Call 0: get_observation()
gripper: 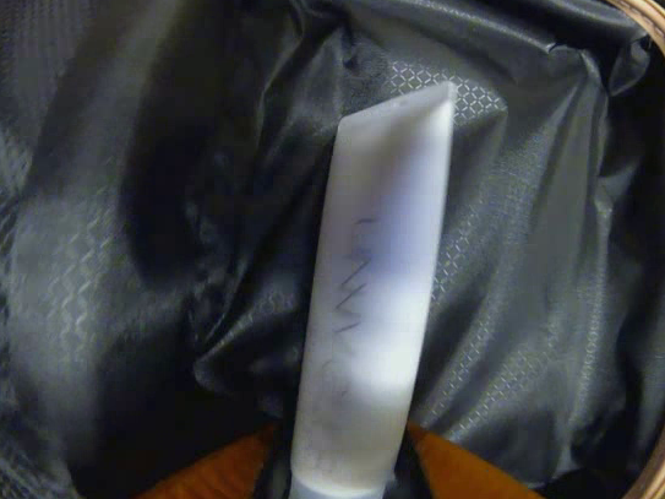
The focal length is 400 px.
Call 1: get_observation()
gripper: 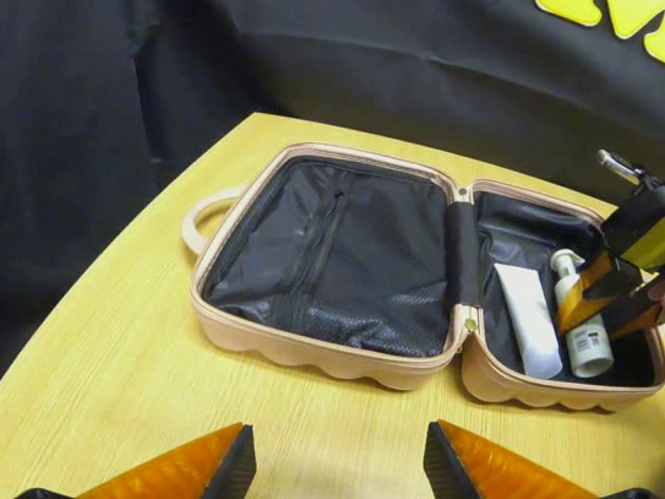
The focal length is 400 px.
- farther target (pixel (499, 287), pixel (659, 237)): pixel (499, 287)
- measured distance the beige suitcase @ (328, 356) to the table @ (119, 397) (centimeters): 16.7
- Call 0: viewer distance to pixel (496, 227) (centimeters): 15.3
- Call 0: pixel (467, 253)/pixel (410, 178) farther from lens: pixel (467, 253)
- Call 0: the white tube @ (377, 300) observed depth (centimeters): 9.6
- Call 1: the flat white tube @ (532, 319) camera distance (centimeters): 32.9
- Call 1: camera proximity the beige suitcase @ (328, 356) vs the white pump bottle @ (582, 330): beige suitcase
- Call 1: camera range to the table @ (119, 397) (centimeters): 24.3
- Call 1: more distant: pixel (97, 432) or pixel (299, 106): pixel (299, 106)
